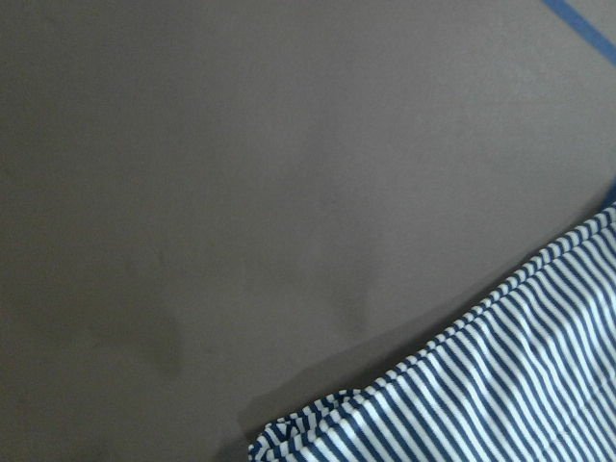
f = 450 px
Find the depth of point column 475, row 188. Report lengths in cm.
22.7 cm

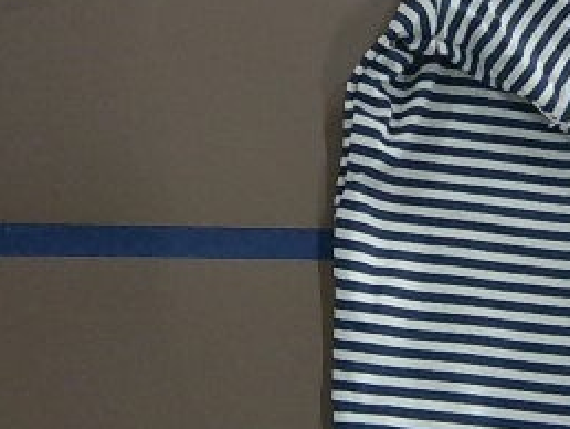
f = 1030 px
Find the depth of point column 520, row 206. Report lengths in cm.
33.6 cm

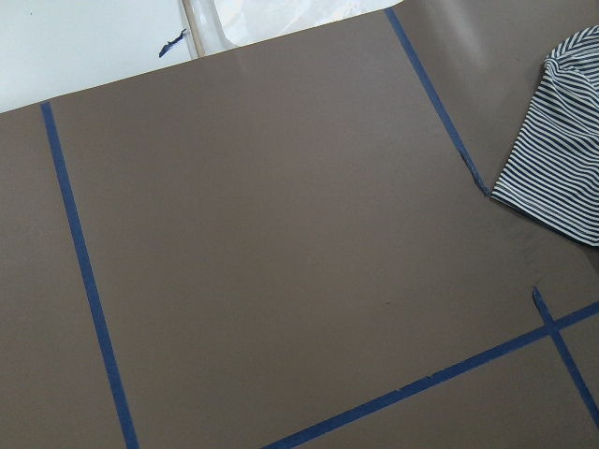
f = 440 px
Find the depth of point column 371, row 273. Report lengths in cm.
43.0 cm

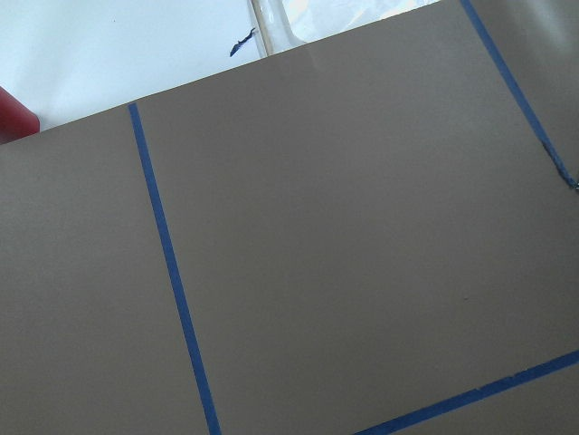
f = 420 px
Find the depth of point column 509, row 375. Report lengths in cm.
37.7 cm

